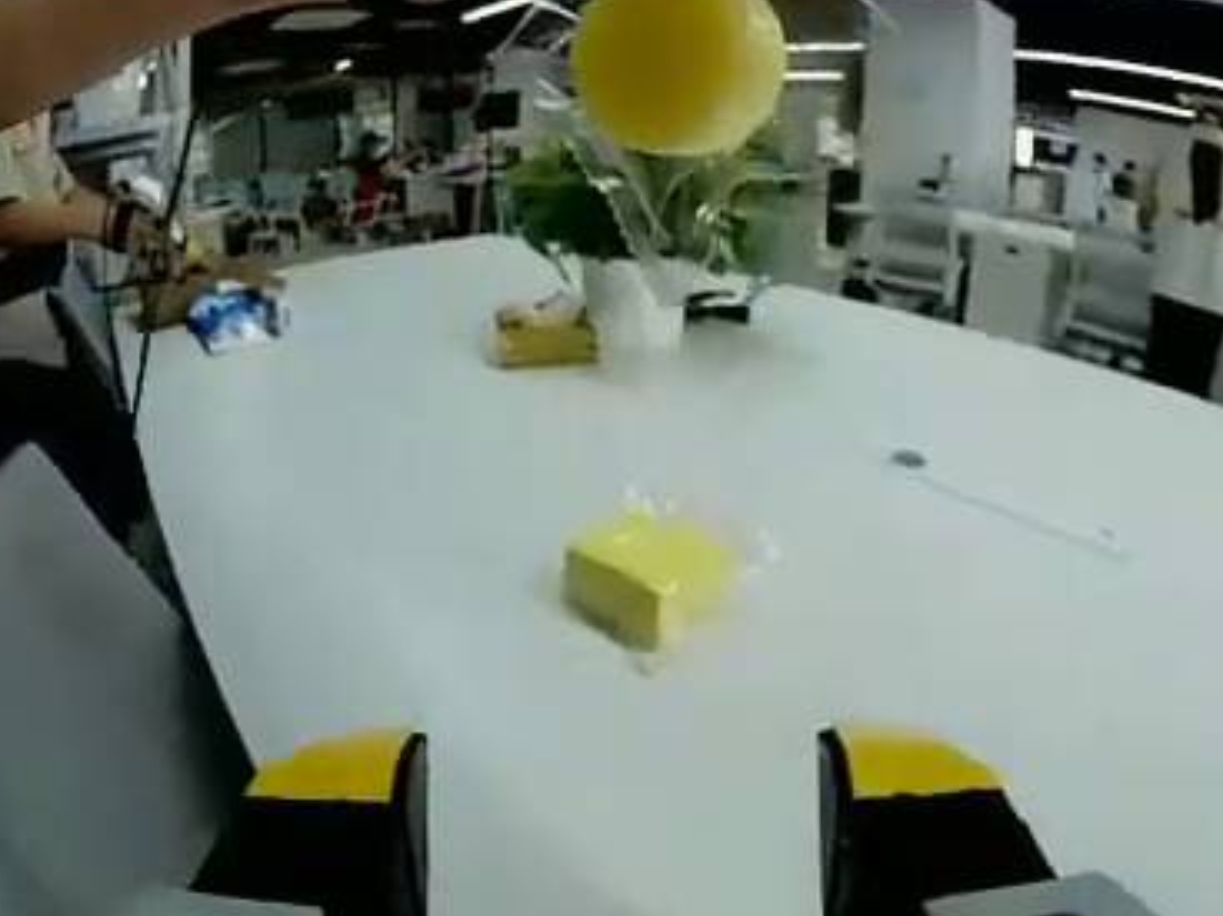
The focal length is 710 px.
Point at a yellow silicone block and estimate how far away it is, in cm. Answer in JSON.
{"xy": [648, 581], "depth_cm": 41.0}
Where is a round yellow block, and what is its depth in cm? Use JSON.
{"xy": [674, 54], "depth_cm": 21.5}
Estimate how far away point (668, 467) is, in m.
0.640
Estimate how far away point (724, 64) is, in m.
0.211
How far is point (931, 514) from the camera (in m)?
0.551
